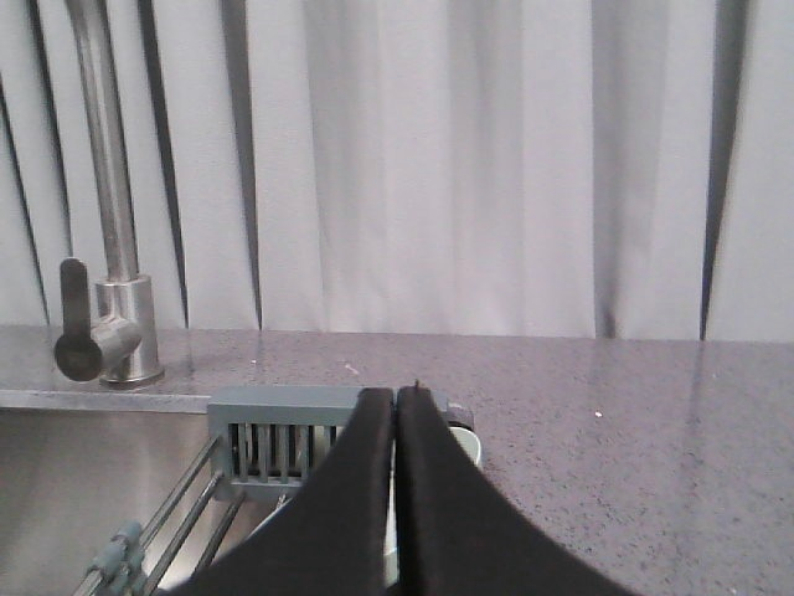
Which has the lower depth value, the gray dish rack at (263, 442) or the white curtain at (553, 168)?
the gray dish rack
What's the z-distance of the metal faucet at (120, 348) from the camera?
492 mm
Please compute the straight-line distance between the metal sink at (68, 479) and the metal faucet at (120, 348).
134 mm
